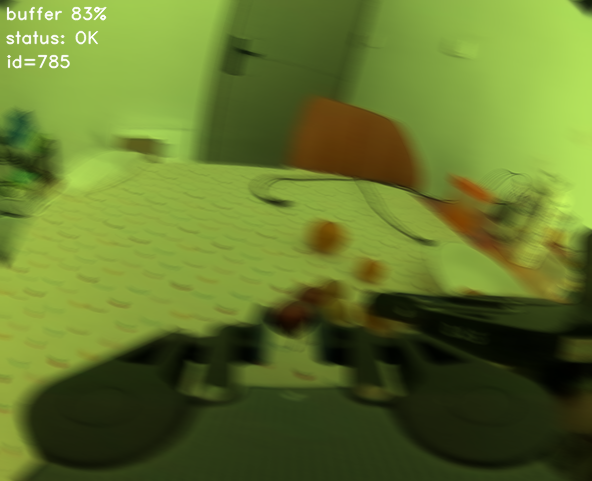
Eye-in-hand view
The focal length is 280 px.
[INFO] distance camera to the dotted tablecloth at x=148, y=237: 26.0 centimeters
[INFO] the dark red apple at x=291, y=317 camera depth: 14.1 centimeters
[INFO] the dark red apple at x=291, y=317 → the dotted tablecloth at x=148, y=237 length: 19.7 centimeters
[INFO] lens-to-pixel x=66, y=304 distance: 16.3 centimeters
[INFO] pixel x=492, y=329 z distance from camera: 9.4 centimeters
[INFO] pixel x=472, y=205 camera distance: 48.5 centimeters
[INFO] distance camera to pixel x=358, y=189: 54.7 centimeters
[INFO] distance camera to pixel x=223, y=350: 8.0 centimeters
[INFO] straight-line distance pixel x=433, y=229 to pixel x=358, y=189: 17.5 centimeters
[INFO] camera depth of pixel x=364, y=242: 36.1 centimeters
